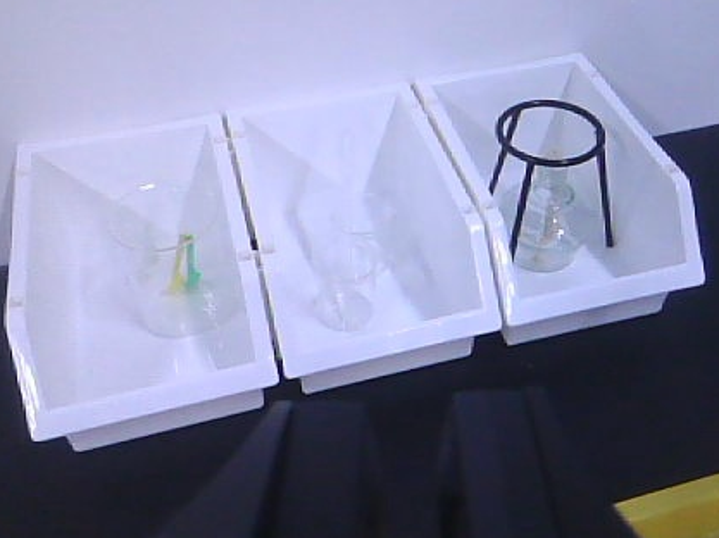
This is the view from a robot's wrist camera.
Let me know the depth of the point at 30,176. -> It's 25.1 in away.
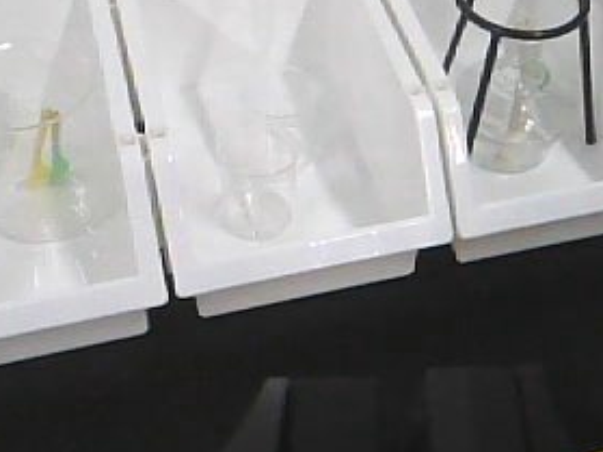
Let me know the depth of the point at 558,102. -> It's 26.7 in away.
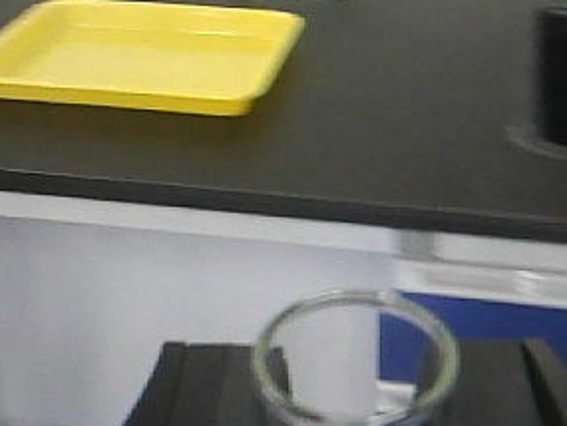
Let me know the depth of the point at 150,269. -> It's 56.3 in away.
